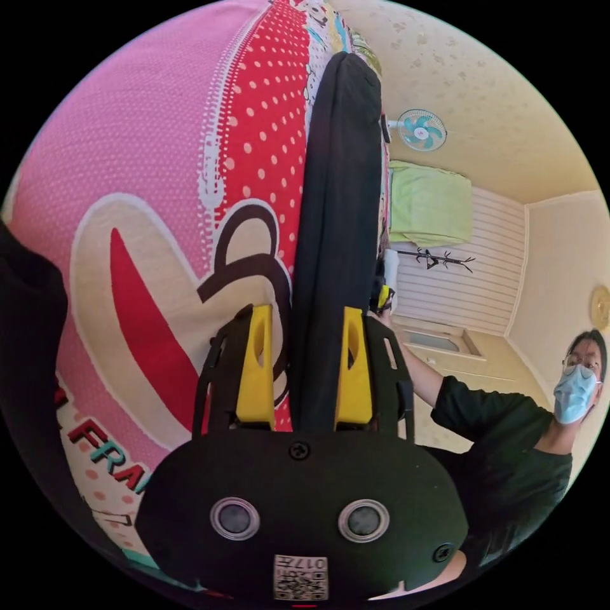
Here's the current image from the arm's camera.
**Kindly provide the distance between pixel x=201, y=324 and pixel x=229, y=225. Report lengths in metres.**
0.067 metres.

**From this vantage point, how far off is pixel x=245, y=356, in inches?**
3.3 inches.

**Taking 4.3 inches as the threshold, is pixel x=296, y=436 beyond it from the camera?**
Nope.

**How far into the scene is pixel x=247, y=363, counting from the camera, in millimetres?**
81 millimetres.

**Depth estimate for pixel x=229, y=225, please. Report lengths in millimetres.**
105 millimetres.

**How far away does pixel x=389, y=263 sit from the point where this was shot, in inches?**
33.2 inches.

